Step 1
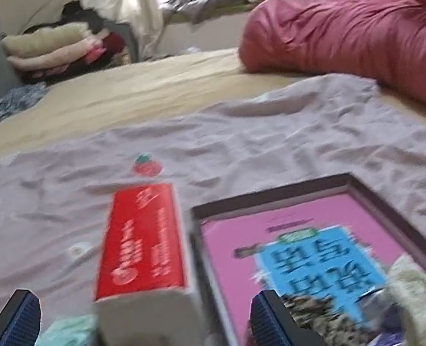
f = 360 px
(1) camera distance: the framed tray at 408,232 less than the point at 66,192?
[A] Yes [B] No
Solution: [A]
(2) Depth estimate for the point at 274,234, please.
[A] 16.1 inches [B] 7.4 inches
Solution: [A]
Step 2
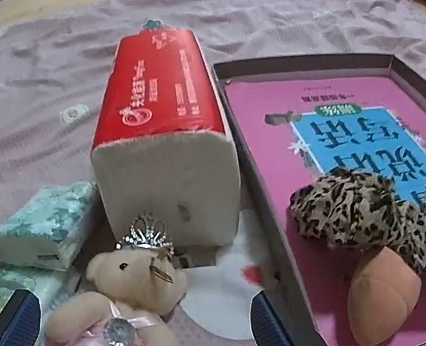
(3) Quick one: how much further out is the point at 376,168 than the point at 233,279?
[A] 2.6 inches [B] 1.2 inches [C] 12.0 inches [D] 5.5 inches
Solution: [A]
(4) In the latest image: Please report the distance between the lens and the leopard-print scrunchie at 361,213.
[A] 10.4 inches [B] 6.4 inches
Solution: [B]
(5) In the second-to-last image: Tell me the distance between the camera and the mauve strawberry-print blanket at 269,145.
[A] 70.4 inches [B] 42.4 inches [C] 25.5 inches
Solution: [C]
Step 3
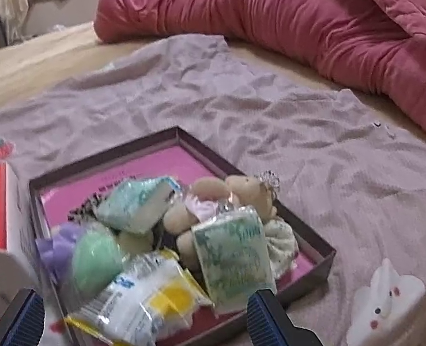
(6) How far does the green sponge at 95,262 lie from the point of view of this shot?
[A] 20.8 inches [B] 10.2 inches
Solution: [B]
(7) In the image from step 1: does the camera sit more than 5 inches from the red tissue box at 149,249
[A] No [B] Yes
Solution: [B]
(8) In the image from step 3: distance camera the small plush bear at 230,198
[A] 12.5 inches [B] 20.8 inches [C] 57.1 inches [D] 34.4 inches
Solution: [A]
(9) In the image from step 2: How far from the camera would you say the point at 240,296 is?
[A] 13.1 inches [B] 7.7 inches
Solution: [B]
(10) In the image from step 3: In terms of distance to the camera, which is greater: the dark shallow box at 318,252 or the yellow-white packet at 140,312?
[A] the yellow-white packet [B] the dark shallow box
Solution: [B]
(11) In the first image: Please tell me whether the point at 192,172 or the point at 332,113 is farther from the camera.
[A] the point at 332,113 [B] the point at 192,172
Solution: [A]
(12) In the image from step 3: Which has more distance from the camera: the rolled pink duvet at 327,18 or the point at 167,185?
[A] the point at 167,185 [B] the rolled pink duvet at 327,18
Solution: [B]
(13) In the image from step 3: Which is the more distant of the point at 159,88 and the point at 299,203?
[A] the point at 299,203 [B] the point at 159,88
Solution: [B]
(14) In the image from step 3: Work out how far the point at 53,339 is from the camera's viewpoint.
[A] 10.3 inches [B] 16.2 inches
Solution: [A]
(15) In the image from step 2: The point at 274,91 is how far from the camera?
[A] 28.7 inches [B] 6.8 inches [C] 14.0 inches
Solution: [C]
